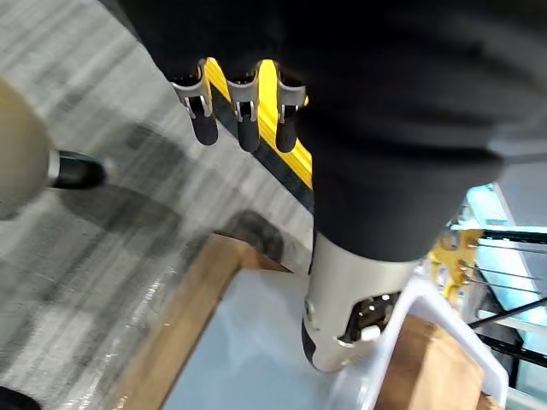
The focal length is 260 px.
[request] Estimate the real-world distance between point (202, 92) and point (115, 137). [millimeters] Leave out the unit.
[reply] 571
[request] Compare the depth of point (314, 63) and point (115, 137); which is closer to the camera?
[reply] point (314, 63)
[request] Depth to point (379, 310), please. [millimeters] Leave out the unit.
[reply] 135
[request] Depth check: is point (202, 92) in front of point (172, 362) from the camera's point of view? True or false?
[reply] true
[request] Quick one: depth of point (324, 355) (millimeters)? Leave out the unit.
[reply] 190
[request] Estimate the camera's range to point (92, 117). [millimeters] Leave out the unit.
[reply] 559
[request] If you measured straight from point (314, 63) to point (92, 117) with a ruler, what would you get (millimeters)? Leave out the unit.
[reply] 671
